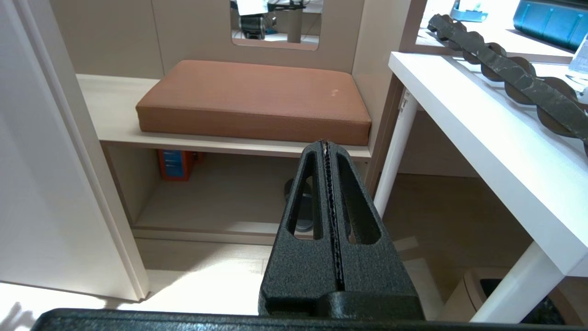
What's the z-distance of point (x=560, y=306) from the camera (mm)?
709 mm, roughly.
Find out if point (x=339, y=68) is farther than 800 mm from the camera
Yes.
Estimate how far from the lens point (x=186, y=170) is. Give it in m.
Estimated at 1.208 m.
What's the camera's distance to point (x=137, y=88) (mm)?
It's roughly 1109 mm from the lens.
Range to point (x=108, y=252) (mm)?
I'd say 747 mm.
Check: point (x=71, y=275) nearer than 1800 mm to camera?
Yes.
